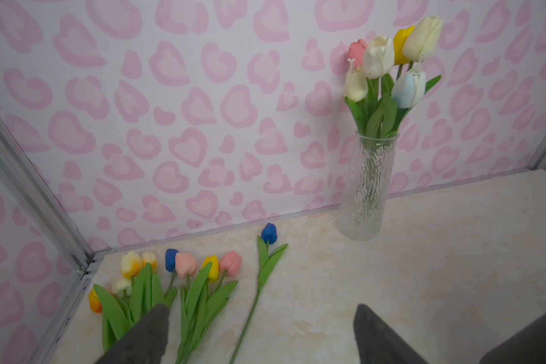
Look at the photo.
For the vase to switch to the other side of the gripper, must it move left or right in the camera's view?
left

Suppose the picture were reflected as in a mirror. Where would the vase sit relative to the gripper, left or right?
left

